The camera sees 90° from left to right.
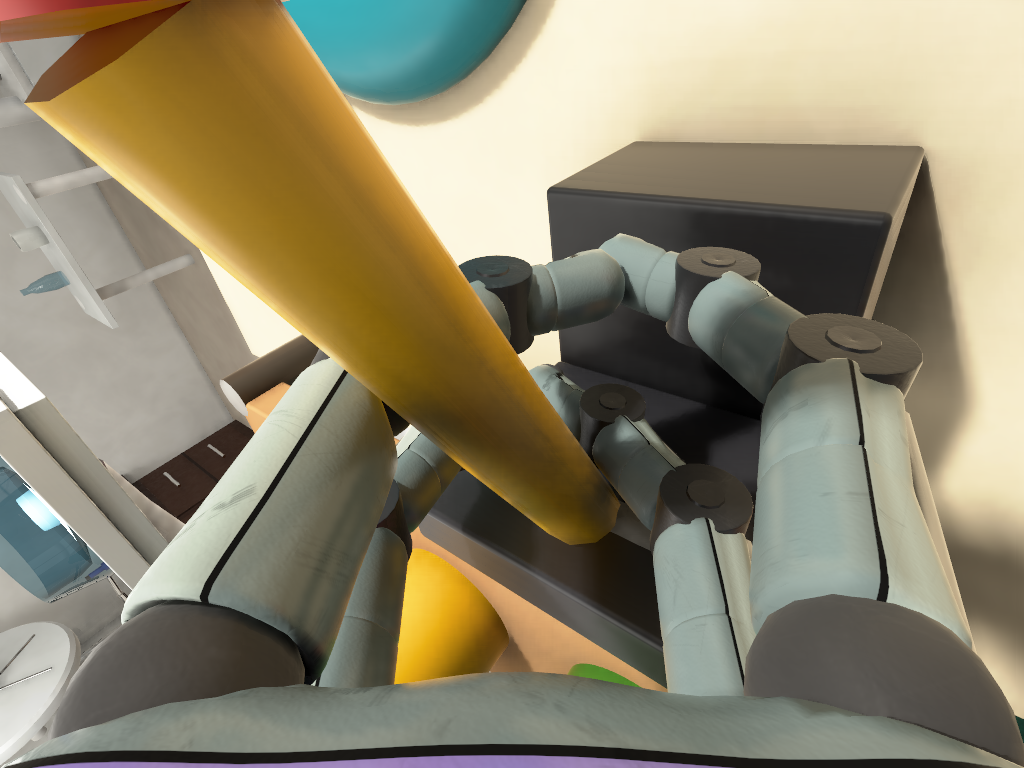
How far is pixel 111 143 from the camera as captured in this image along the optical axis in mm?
36

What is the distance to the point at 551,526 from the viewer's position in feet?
0.373

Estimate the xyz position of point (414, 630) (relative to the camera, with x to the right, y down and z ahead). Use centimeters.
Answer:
(-3.7, 9.3, 19.3)

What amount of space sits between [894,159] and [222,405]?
4.870m

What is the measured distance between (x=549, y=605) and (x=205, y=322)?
12.858ft

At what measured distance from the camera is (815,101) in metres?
0.155

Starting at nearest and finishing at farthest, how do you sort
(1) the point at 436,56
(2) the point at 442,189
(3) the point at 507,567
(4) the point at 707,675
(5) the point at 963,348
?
(4) the point at 707,675
(3) the point at 507,567
(5) the point at 963,348
(1) the point at 436,56
(2) the point at 442,189

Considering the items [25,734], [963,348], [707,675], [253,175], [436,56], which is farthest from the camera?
[25,734]

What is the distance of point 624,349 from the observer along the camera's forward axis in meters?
0.173

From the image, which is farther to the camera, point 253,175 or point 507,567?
point 507,567

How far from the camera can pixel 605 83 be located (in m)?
0.189

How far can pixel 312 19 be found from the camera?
0.231m

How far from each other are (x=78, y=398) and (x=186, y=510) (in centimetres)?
105.1

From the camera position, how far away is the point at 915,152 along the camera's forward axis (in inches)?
5.52

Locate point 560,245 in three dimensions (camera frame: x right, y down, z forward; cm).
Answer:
(1.6, -4.5, 16.6)

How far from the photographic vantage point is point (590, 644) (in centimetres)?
17.1

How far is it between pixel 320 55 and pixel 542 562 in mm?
252

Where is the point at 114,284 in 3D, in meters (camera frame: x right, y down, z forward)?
(-2.075, -0.519, 2.684)

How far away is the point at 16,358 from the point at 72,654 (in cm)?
183.2

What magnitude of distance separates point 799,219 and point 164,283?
4.239 m

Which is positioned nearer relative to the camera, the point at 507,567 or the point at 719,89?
the point at 507,567

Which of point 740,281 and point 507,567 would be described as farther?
point 507,567

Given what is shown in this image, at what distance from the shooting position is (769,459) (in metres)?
0.065
